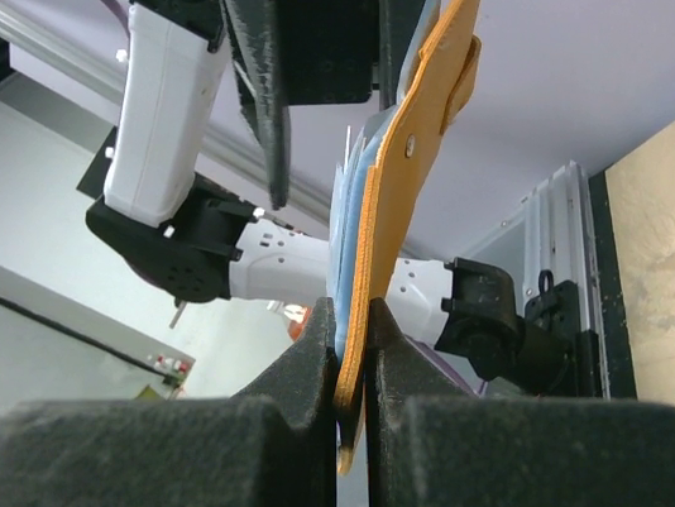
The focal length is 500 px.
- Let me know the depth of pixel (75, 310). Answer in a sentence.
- Pixel (75, 310) sits 258.6 centimetres from the camera.
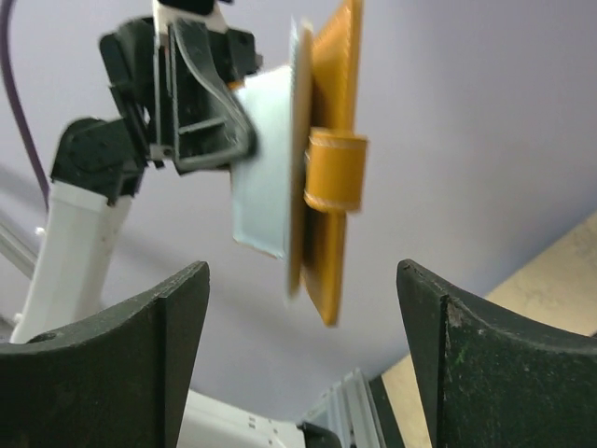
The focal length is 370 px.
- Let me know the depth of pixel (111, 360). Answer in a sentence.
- Pixel (111, 360) sits 7.6 centimetres from the camera.
